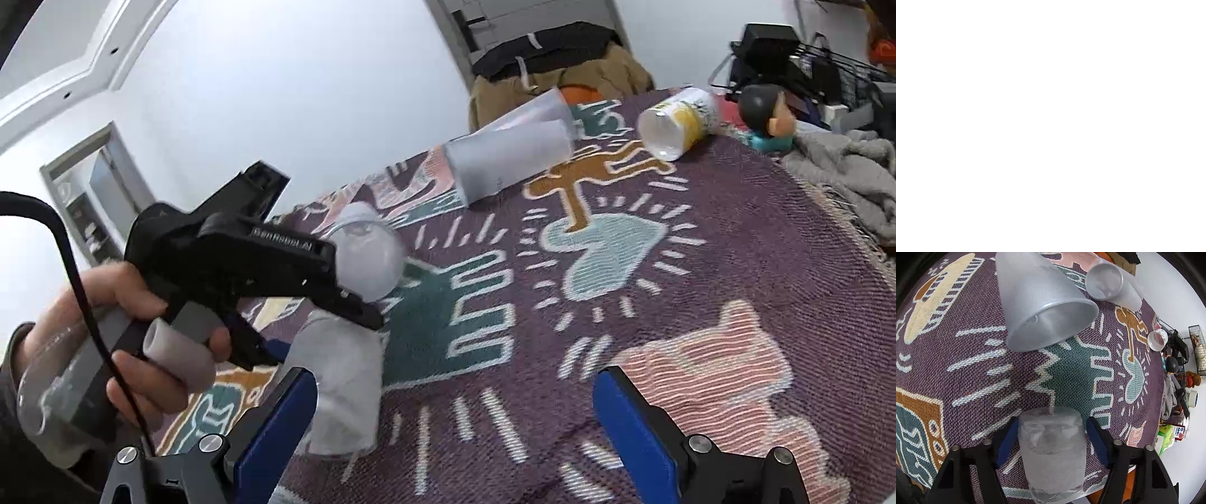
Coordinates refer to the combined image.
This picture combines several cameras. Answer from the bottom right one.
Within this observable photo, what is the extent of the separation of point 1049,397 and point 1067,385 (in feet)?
0.094

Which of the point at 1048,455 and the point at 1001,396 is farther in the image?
the point at 1001,396

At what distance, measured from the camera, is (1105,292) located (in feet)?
0.467

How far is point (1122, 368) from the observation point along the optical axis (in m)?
0.196

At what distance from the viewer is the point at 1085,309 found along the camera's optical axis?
0.267ft

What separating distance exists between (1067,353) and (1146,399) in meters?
0.255

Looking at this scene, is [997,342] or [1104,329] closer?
[997,342]

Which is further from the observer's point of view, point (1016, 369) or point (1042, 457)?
point (1016, 369)

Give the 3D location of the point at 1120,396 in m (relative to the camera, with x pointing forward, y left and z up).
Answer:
(0.192, -0.124, -0.017)

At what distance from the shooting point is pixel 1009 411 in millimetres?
124

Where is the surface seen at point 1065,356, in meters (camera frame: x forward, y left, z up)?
(0.150, -0.017, 0.039)

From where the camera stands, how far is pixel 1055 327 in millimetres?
125

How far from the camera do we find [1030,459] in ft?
0.268

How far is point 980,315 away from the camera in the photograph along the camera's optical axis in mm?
108

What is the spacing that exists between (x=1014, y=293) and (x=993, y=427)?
133mm

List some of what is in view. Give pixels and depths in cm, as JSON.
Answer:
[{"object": "frosted plastic cup", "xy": [1053, 453], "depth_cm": 7.8}, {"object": "patterned cloth", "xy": [973, 372], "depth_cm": 10.9}]

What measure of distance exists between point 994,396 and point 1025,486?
0.140m

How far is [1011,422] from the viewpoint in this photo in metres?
0.098
